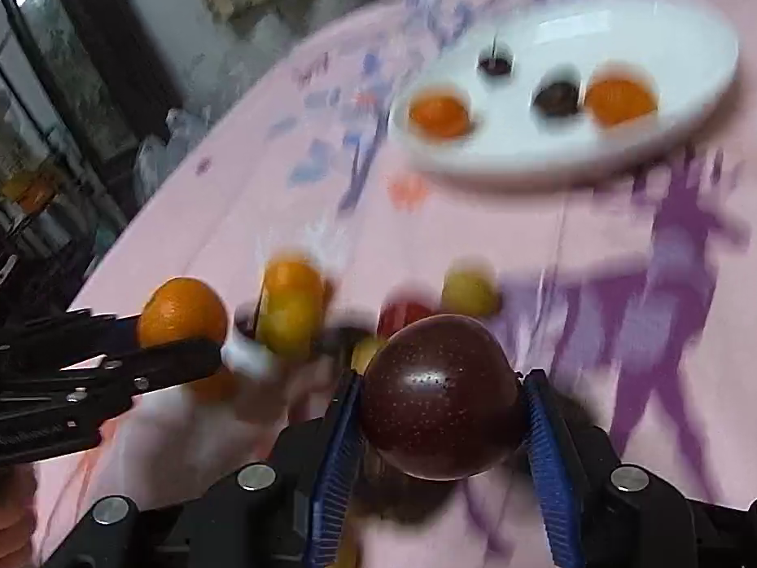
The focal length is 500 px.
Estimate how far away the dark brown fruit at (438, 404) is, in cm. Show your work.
Real span ≈ 3.6 cm
Edge pixels: (402, 330), (473, 473)
Span in pixels = sqrt((473 - 402)^2 + (473 - 330)^2) = 160 px
Distance from the camera = focal length * real span / span in pixels = 500 * 3.6 / 160 = 11.2 cm
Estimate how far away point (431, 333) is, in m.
0.11
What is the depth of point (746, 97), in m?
0.27
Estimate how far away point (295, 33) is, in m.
1.27
